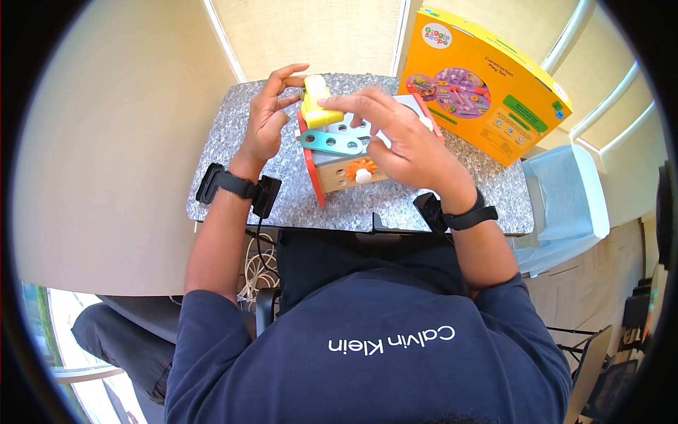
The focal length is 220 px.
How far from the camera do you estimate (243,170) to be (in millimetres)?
275

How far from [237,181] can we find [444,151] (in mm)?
271

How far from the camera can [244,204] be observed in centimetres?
29.6

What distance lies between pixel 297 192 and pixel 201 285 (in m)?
0.29

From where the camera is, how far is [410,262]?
501 millimetres

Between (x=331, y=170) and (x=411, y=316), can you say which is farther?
(x=331, y=170)

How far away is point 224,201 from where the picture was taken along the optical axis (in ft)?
0.90

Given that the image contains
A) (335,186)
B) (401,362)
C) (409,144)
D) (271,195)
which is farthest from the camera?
(335,186)

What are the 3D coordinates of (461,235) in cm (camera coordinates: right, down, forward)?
(16.1, 2.7, 26.3)

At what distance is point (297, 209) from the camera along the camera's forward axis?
46.7 cm

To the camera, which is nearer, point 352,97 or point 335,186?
point 352,97

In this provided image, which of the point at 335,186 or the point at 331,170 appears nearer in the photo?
the point at 331,170

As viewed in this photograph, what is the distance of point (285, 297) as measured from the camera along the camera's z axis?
0.44m

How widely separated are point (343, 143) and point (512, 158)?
1.586 feet

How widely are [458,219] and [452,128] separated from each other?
0.39 meters

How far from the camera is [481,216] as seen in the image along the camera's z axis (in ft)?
0.74

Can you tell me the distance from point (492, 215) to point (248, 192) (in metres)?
0.33

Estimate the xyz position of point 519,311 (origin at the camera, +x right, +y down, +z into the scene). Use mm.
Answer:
(244, 132, 204)

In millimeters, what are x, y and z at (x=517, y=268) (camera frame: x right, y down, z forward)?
(282, 87, 260)

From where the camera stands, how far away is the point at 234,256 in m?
0.30

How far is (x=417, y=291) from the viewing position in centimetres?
28.9

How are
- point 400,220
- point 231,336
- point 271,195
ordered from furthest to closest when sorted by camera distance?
point 400,220, point 271,195, point 231,336

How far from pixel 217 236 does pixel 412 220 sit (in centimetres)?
38.0
